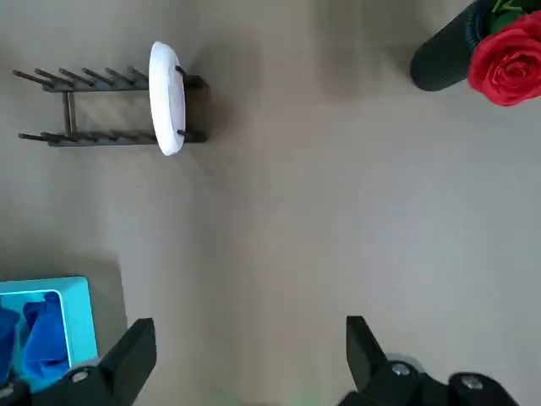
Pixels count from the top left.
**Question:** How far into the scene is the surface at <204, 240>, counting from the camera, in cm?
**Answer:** about 68.2 cm

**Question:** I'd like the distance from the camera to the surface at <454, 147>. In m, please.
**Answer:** about 0.658 m

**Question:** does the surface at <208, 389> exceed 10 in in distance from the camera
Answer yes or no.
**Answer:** yes

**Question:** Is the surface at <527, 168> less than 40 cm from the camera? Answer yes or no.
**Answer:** no

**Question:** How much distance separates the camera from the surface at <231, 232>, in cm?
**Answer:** about 68.0 cm

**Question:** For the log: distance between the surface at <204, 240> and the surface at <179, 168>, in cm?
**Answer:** about 15.7 cm

